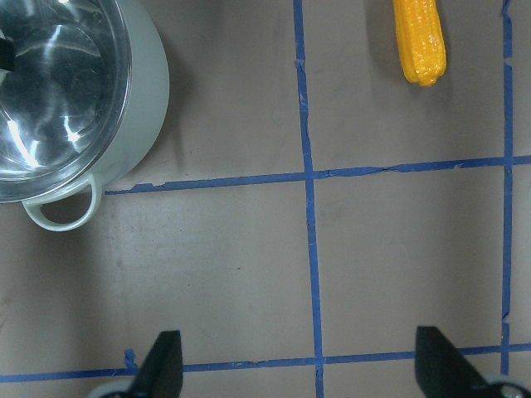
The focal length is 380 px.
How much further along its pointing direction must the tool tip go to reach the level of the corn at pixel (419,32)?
Around 260mm

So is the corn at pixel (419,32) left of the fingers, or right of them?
Right

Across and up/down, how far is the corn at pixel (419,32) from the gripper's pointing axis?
Right 146mm, up 209mm

